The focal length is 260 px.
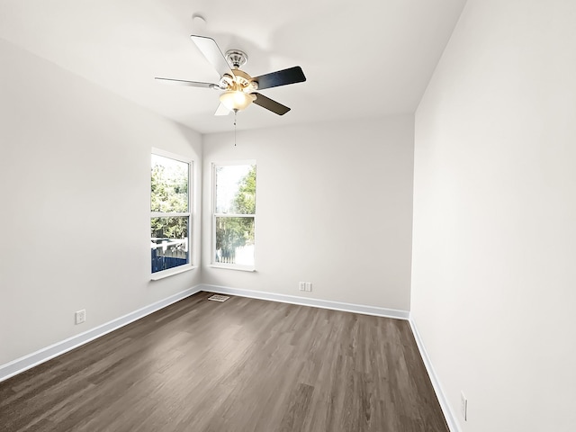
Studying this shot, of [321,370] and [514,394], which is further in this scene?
[321,370]

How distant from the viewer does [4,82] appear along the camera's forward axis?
2.01 metres

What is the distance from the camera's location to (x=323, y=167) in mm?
3707

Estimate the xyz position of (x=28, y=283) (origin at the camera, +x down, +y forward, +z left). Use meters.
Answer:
(0.58, 2.20, 2.23)

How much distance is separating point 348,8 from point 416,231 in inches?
93.2

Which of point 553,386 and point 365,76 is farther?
point 365,76

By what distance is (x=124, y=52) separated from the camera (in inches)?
82.7

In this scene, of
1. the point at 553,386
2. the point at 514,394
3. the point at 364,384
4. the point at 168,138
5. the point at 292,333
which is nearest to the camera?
the point at 553,386

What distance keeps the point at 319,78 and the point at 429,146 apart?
1.22 m

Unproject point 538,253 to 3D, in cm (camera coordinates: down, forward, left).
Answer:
(12, 85, -83)

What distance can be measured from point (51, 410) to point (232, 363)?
1267 millimetres

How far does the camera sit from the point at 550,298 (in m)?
0.79

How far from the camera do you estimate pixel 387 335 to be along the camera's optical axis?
2.95m

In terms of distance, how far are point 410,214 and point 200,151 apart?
11.2 ft

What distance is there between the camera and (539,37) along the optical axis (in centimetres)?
85

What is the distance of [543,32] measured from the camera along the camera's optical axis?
32.7 inches

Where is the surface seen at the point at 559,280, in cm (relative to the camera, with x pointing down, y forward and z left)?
(19, 76, -80)

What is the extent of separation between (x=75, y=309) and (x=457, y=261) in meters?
3.39

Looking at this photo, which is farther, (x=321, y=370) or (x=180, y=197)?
(x=180, y=197)

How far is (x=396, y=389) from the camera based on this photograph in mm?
2041

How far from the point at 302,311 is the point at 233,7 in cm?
336

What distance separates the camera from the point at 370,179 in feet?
11.5

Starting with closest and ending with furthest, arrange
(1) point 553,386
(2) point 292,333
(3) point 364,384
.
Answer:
(1) point 553,386
(3) point 364,384
(2) point 292,333
